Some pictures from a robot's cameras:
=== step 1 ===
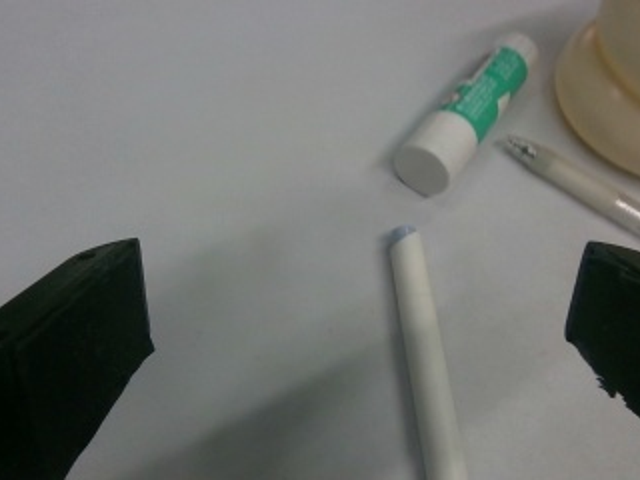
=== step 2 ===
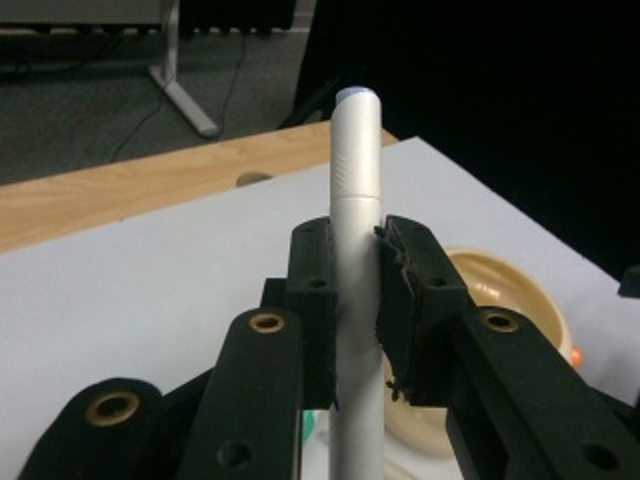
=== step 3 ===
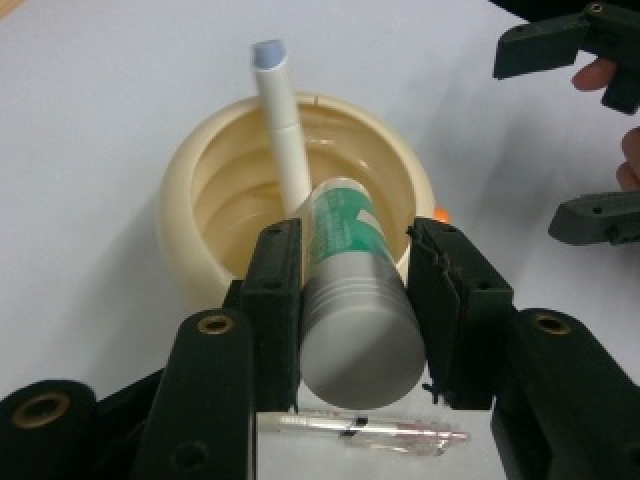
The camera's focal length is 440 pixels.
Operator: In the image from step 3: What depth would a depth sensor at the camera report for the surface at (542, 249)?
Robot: 27.6 centimetres
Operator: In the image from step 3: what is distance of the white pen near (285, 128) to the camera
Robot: 15.7 centimetres
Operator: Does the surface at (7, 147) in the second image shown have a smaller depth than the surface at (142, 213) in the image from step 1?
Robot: no
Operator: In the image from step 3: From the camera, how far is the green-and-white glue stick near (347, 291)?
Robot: 8.6 centimetres
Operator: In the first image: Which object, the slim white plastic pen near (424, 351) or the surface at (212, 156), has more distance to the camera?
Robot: the surface at (212, 156)
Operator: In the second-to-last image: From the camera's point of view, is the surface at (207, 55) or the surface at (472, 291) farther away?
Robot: the surface at (207, 55)
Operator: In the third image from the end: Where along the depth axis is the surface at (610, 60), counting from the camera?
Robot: 18.5 centimetres
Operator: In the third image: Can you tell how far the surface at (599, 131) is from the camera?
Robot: 32.5 centimetres
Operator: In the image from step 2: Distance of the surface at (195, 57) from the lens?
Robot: 205.9 centimetres
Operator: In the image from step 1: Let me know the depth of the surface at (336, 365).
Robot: 15.2 centimetres
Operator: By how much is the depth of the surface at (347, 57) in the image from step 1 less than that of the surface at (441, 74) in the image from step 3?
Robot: 9.4 centimetres
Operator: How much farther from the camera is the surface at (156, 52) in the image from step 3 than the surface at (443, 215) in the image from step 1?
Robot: 9.8 centimetres
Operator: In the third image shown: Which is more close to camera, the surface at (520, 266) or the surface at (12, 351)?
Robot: the surface at (12, 351)
